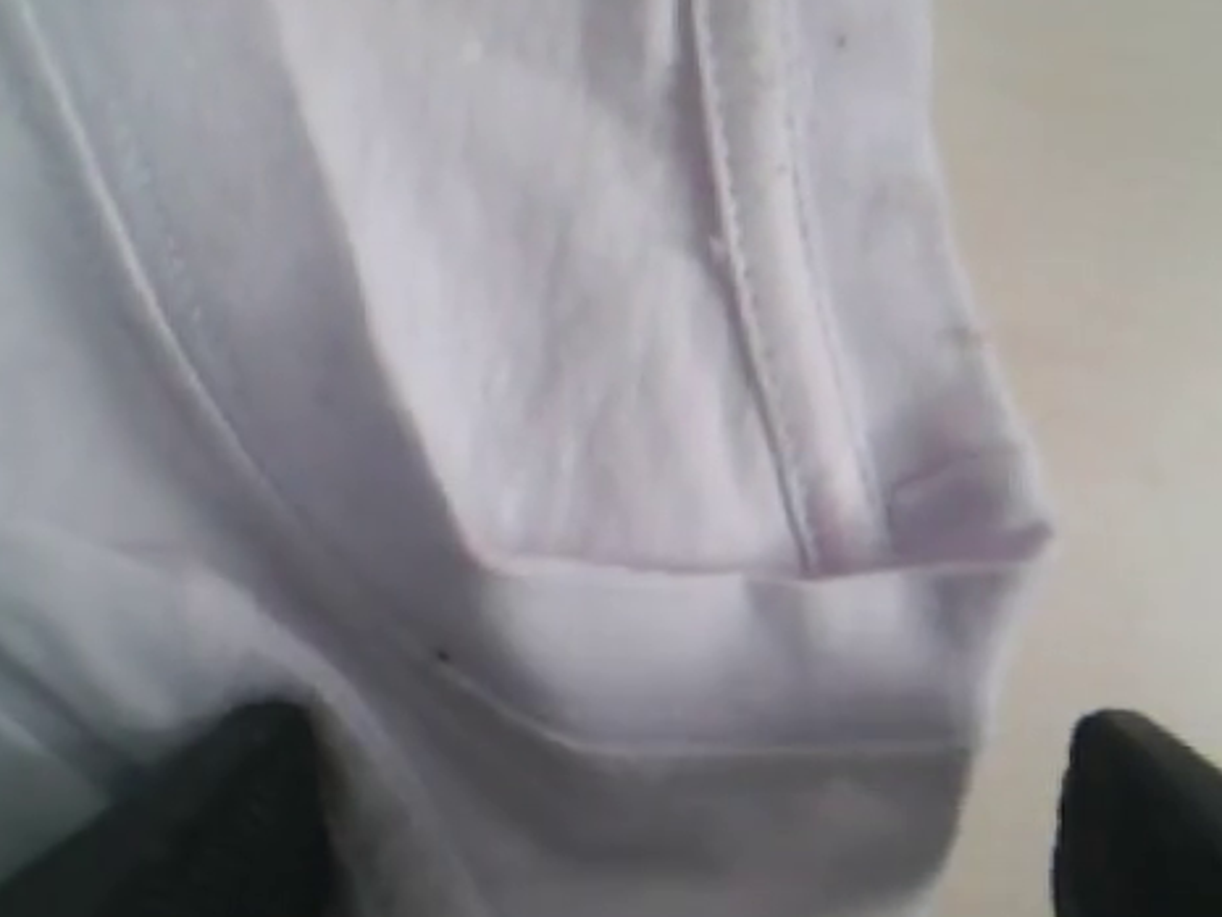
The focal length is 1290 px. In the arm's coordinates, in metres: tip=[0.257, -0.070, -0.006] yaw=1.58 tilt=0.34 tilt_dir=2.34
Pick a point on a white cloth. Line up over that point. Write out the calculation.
White cloth: pixel (450, 348)
Where the gripper would land: (697, 805)
Gap right in the image: about -0.022 m
Gap up in the image: about 0.042 m
Image right, in the arm's axes = (cos(yaw), sin(yaw)) = (cos(1.58), sin(1.58)) = (-0.009, 1.000)
Image up, in the arm's axes = (-sin(yaw), cos(yaw)) = (-1.000, -0.009)
Move = gap right * image right + gap up * image up = -0.022 * (-0.009, 1.000) + 0.042 * (-1.000, -0.009) = (-0.042, -0.022) m
New position = tip + move = (0.257, -0.070) + (-0.042, -0.022) = (0.215, -0.092) m
Length of the move = sqrt((-0.042)^2 + (-0.022)^2) = 0.047 m
Already lined up (within 0.02 m)? 0.047 >= 0.02, so no
